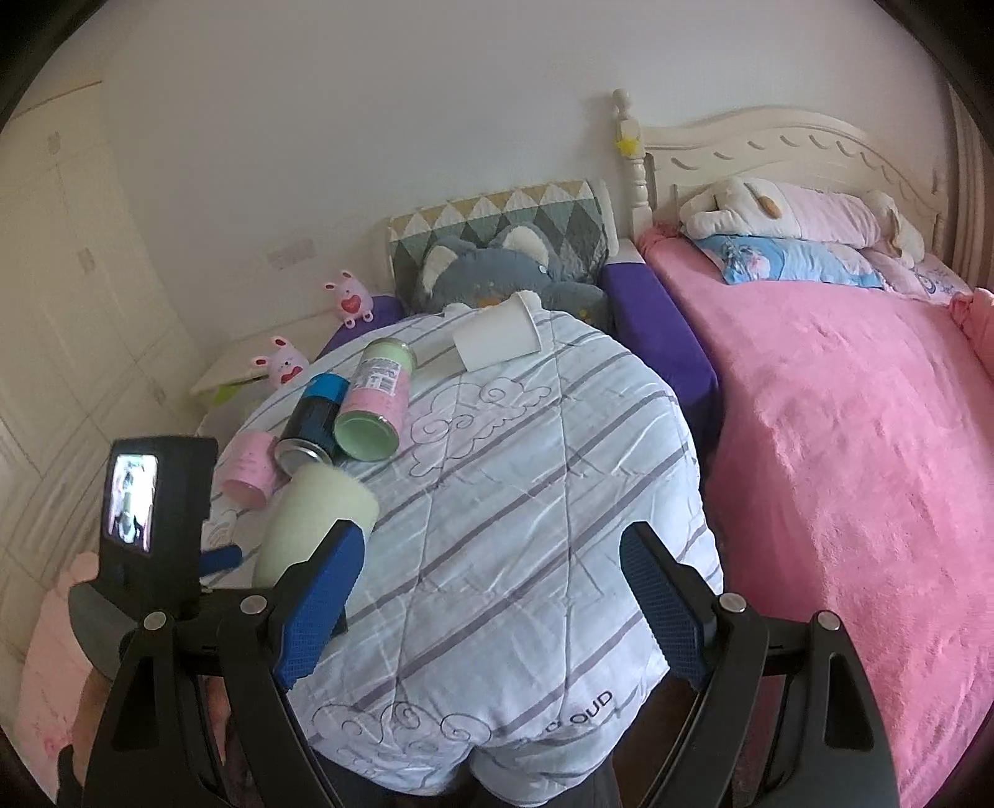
[INFO] estimated width of the white paper cup located at (502, 332): 6.2 cm
[INFO] the pink can located at (374, 408) est. width: 6.1 cm
[INFO] the white paper cup located at (502, 332) length estimate: 8.7 cm
[INFO] closest to lens, the pink can located at (374, 408) or the white paper cup located at (502, 332): The pink can
